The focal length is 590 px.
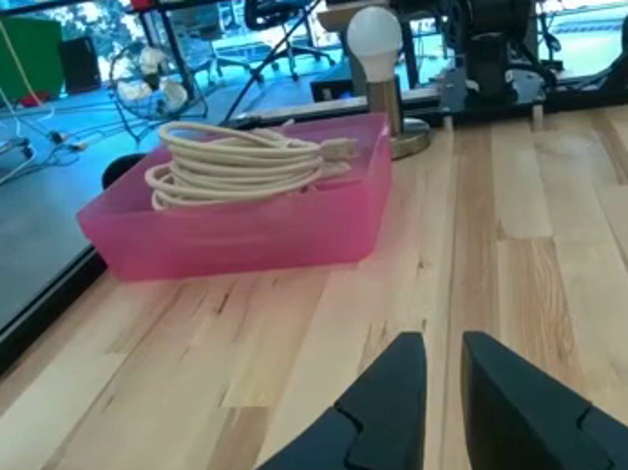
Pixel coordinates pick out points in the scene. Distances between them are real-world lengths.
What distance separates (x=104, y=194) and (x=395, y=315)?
30.0 centimetres

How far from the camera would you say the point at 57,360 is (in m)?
0.460

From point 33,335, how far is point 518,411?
1.623 feet

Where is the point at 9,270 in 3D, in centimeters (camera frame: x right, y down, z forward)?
(-137.6, 16.7, 286.8)

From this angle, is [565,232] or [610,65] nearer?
[565,232]

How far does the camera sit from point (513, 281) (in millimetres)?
407

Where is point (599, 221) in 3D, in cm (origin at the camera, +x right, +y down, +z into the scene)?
(23.0, -1.1, 44.6)

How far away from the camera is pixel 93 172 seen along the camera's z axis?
3.920 m

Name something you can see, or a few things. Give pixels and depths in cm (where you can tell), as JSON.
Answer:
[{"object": "pink bin", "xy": [252, 221], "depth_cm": 48.2}, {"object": "coiled beige cable", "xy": [245, 167]}]

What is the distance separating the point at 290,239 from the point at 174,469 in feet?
0.674

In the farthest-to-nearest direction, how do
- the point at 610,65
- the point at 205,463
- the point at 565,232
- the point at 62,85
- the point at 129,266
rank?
the point at 62,85
the point at 610,65
the point at 129,266
the point at 565,232
the point at 205,463

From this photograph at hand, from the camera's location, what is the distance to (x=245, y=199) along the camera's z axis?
51.0cm

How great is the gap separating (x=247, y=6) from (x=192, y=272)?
12.330 feet

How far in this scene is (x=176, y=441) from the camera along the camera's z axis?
0.350 metres

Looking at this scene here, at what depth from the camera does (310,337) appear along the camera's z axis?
408 mm

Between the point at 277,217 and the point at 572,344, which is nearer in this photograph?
the point at 572,344

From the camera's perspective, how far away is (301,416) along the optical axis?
13.44 inches

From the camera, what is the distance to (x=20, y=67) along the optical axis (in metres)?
4.743
